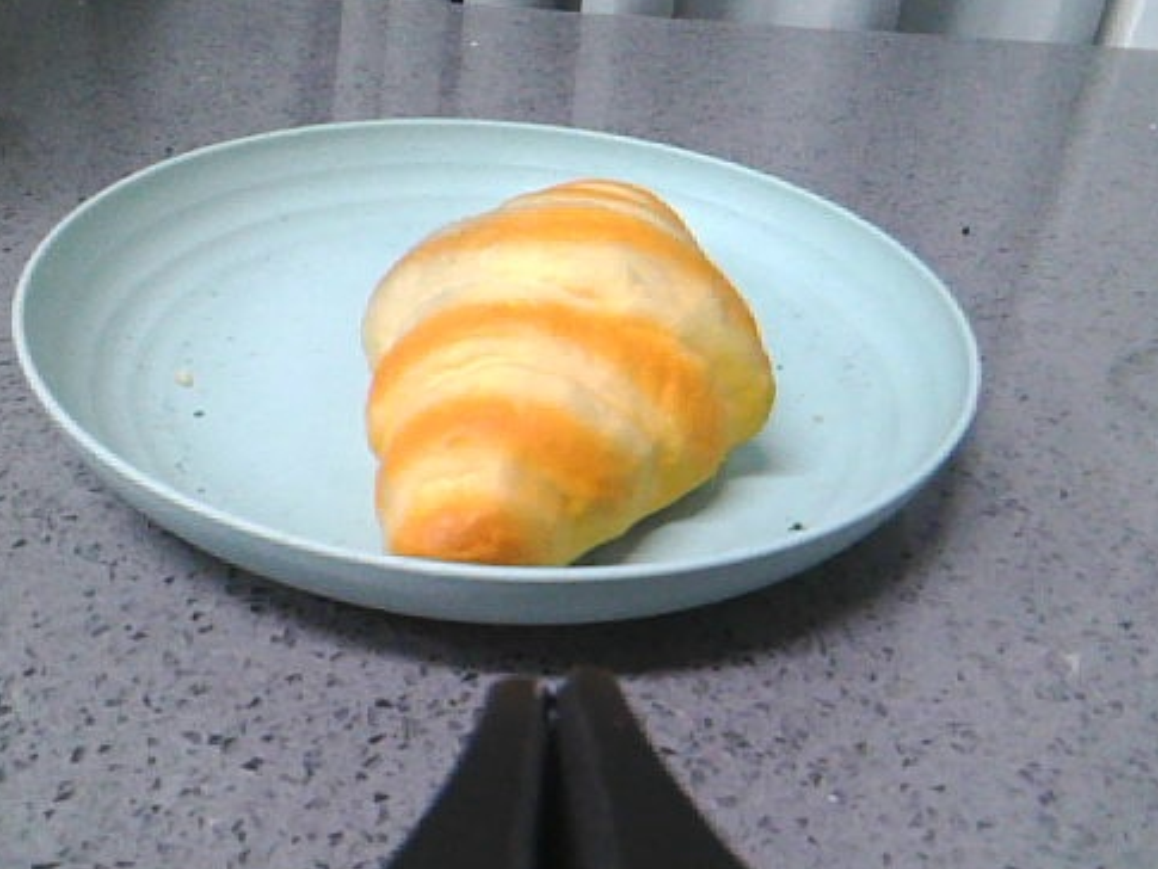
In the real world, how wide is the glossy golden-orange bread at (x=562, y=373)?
Looks like 7.6 cm.

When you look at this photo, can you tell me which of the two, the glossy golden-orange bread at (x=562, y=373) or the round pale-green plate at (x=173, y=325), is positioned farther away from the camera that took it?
the round pale-green plate

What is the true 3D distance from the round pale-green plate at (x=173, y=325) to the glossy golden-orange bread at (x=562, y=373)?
I'd say 11.1 cm.

